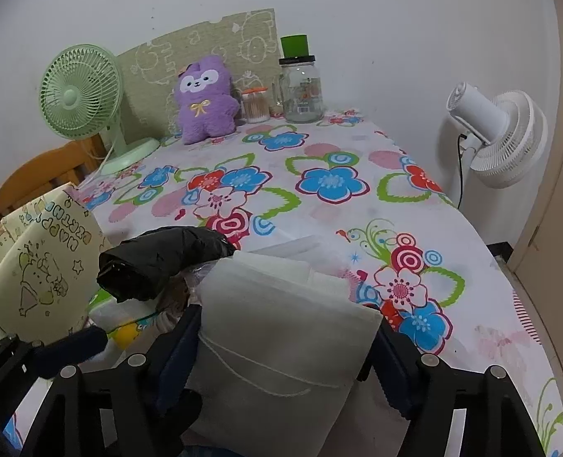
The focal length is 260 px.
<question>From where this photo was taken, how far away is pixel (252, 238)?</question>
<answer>It's 8.9 in away.</answer>
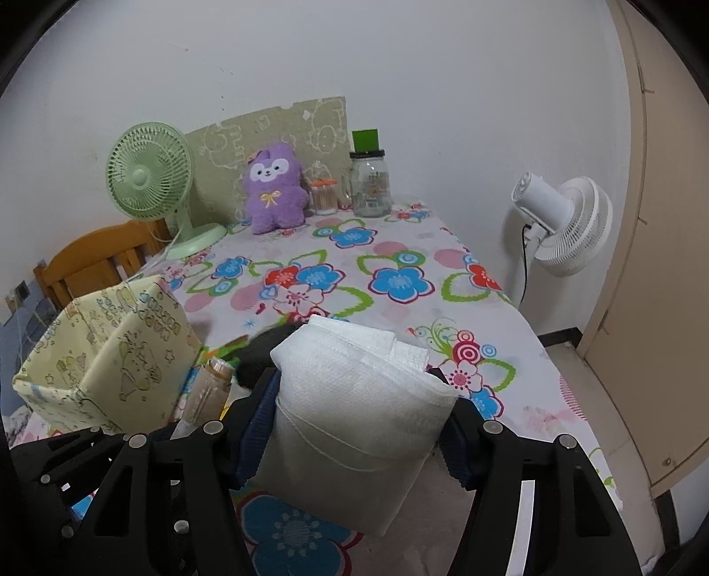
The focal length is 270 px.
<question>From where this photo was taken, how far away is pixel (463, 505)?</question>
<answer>It's 5.0 in away.</answer>
